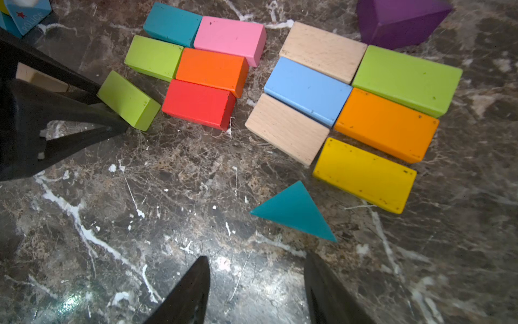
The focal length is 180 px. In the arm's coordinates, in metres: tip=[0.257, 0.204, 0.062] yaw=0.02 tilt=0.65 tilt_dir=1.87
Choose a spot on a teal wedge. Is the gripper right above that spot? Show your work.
Teal wedge: pixel (294, 213)
Spot straight below the gripper: (272, 239)
Offset right in the image ≈ 0.018 m
Offset up in the image ≈ 0.023 m
Image right, in the arm's axes = (cos(yaw), sin(yaw)) = (cos(0.02), sin(0.02)) = (1.000, 0.020)
Image up, in the arm's axes = (-sin(yaw), cos(yaw)) = (-0.020, 1.000)
Move = offset right × image right + offset up × image up = 0.018 × (1.000, 0.020) + 0.023 × (-0.020, 1.000) = (0.018, 0.023) m
Goal = tip + move = (0.257, 0.204) + (0.018, 0.023) = (0.275, 0.227) m
Length of the move = √(0.018² + 0.023²) = 0.029 m
Lined up (within 0.02 m)? 0.029 ≥ 0.02, so no
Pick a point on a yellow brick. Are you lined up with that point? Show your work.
Yellow brick: pixel (364, 173)
Spot straight below the gripper: (272, 239)
Offset right in the image ≈ 0.066 m
Offset up in the image ≈ 0.048 m
Image right, in the arm's axes = (cos(yaw), sin(yaw)) = (cos(0.02), sin(0.02)) = (1.000, 0.020)
Image up, in the arm's axes = (-sin(yaw), cos(yaw)) = (-0.020, 1.000)
Move = offset right × image right + offset up × image up = 0.066 × (1.000, 0.020) + 0.048 × (-0.020, 1.000) = (0.065, 0.049) m
Goal = tip + move = (0.257, 0.204) + (0.065, 0.049) = (0.322, 0.253) m
Length of the move = √(0.065² + 0.049²) = 0.081 m
Lined up (within 0.02 m)? 0.081 ≥ 0.02, so no
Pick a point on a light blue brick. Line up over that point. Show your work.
Light blue brick: pixel (308, 89)
Spot straight below the gripper: (272, 239)
Offset right in the image ≈ 0.030 m
Offset up in the image ≈ 0.106 m
Image right, in the arm's axes = (cos(yaw), sin(yaw)) = (cos(0.02), sin(0.02)) = (1.000, 0.020)
Image up, in the arm's axes = (-sin(yaw), cos(yaw)) = (-0.020, 1.000)
Move = offset right × image right + offset up × image up = 0.030 × (1.000, 0.020) + 0.106 × (-0.020, 1.000) = (0.028, 0.107) m
Goal = tip + move = (0.257, 0.204) + (0.028, 0.107) = (0.285, 0.311) m
Length of the move = √(0.028² + 0.107²) = 0.111 m
Lined up to begin with (within 0.02 m)? 0.111 ≥ 0.02, so no
